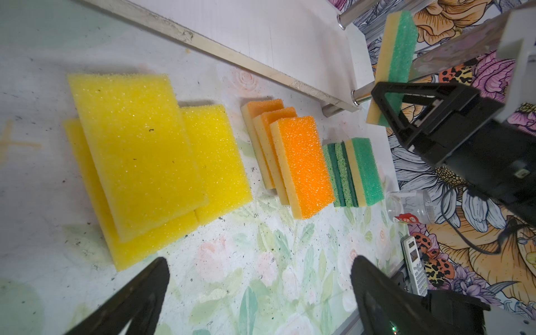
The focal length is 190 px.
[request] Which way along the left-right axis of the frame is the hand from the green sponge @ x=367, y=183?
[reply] left
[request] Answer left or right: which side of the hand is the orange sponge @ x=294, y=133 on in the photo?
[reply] right
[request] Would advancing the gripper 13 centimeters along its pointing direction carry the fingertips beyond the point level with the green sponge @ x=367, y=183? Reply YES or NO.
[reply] NO
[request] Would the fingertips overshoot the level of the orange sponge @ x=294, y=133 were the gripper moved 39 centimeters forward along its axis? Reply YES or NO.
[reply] YES
